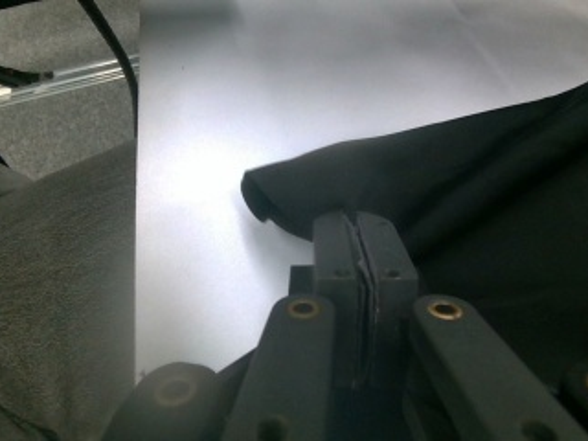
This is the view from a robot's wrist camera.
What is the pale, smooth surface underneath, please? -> The pale surface is under the dark cloth.
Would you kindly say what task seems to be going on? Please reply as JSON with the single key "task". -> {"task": "handling or folding a dark cloth with a gripper"}
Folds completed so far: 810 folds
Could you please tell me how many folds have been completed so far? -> So far, 810 folds have been completed.
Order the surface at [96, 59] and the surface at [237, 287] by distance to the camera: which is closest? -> The surface at [237, 287].
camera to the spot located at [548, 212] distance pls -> 12.6 cm.
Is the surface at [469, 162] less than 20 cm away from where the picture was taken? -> Yep.
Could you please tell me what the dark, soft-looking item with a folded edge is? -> It appears to be a piece of dark fabric, possibly a garment.
